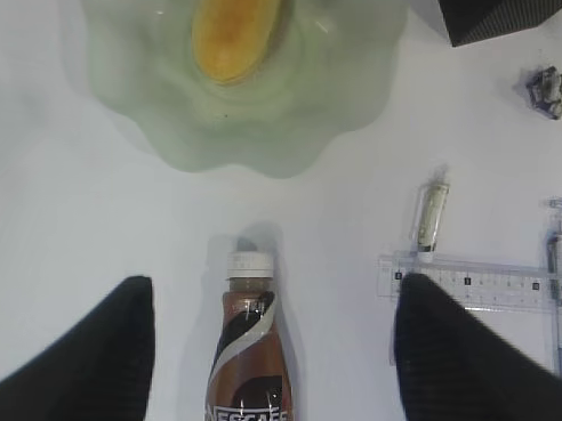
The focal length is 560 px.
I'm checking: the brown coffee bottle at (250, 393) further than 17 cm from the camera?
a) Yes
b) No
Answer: a
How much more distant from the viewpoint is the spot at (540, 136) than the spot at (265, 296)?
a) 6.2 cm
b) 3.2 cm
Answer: a
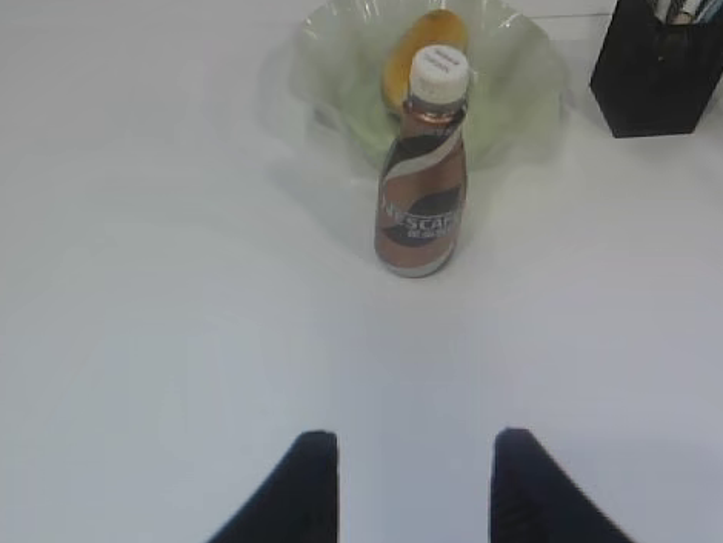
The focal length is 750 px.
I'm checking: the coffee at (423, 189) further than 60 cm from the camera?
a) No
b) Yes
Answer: a
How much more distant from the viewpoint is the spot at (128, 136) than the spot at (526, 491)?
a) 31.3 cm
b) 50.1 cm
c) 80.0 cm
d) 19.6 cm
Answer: b
